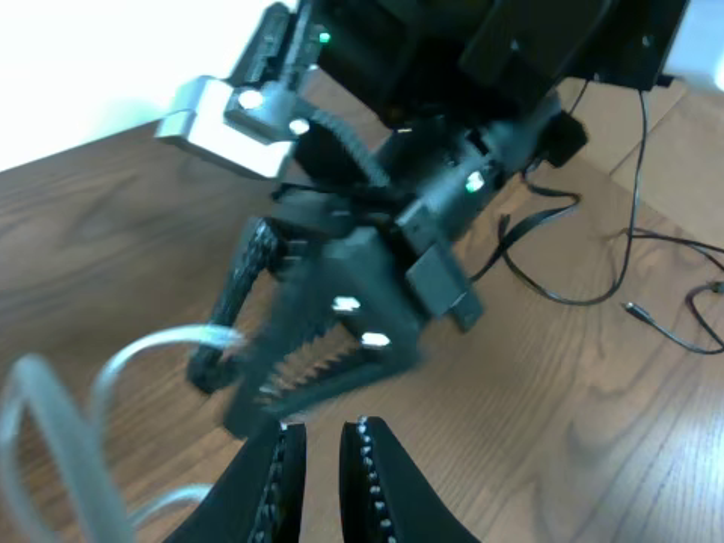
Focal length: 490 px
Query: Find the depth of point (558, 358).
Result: approx. 20.5 inches
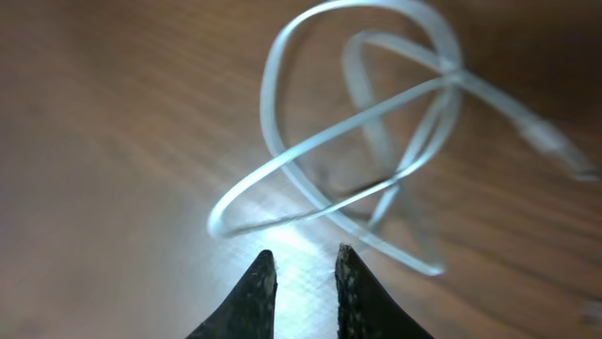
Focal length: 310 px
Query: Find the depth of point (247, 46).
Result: approx. 7.1 inches
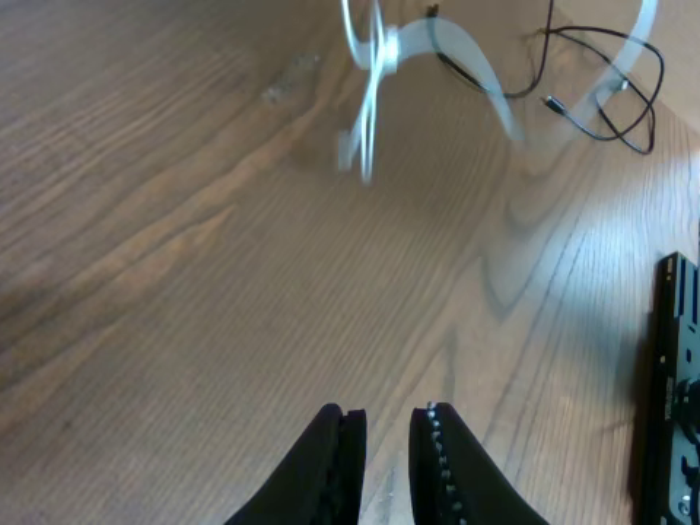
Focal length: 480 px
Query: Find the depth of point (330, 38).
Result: approx. 17.9 inches
